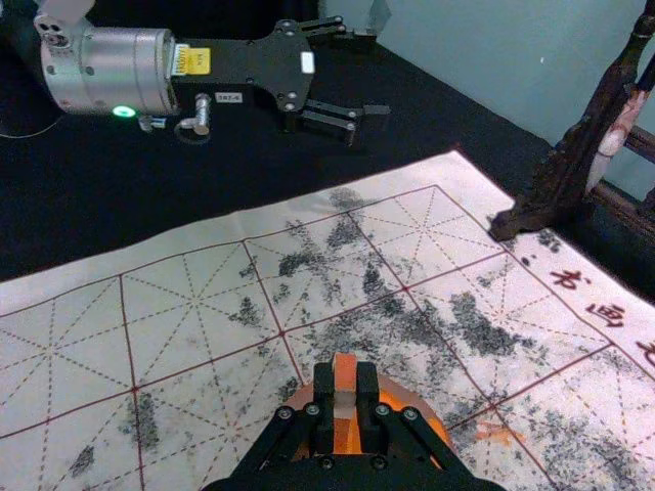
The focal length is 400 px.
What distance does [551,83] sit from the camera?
1.386ft

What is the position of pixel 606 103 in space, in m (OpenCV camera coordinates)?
(0.185, -0.093, 0.262)

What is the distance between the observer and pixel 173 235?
13.62 inches

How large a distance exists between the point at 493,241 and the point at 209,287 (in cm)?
23.4

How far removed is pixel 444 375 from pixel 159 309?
203 millimetres

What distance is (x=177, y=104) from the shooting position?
0.921 ft

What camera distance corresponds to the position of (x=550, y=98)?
42.8cm

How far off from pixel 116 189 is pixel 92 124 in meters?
0.149

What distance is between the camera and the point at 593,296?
29.3 cm

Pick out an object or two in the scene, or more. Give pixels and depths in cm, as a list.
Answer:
- small block [344,397]: 15.7 cm

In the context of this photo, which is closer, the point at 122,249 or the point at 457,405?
the point at 457,405

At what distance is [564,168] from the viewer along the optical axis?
302 mm

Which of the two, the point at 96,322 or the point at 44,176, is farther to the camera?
the point at 44,176

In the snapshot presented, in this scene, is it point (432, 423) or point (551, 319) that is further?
point (551, 319)

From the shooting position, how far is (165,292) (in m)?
0.302

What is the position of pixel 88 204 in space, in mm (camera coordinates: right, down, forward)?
(-223, -39, 377)

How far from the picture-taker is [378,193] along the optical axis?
1.267ft

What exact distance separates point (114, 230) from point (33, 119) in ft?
0.349
